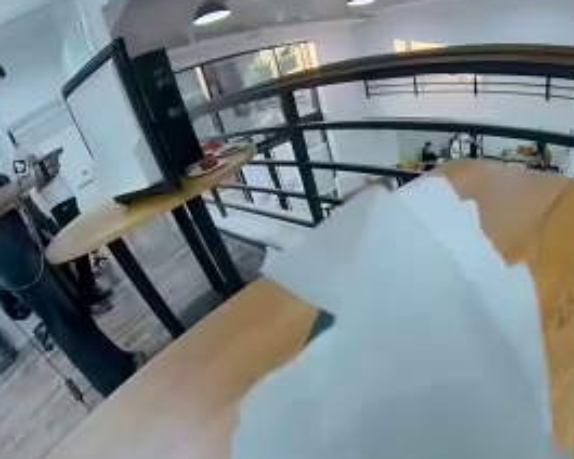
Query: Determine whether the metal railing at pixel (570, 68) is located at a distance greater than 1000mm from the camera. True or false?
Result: false
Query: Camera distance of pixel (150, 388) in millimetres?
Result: 342mm
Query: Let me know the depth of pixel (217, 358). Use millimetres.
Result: 346mm
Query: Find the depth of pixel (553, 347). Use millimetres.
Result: 207mm
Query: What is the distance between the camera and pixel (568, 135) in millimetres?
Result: 681mm
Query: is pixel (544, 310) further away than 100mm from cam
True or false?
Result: true
